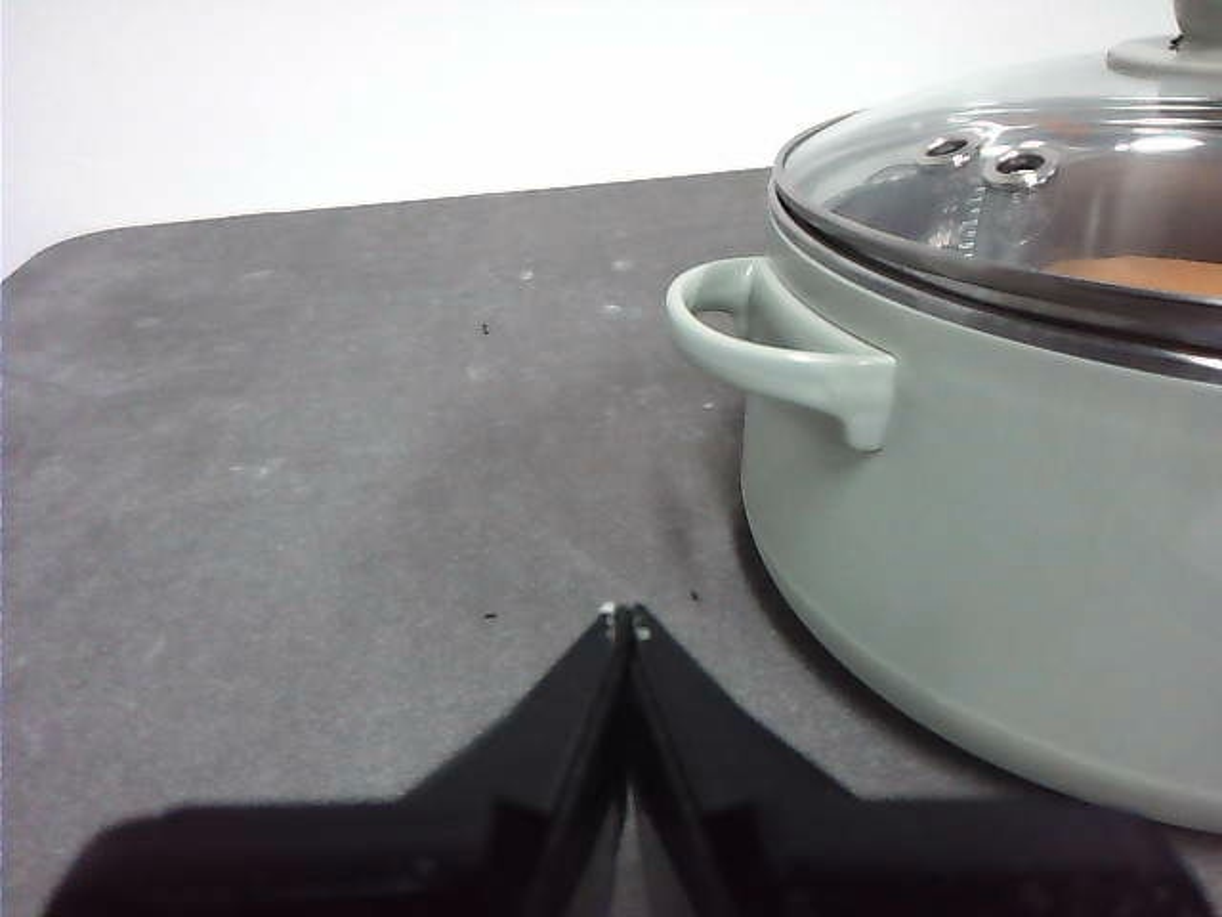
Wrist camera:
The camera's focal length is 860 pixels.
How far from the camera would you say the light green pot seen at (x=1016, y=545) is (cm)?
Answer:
18.7
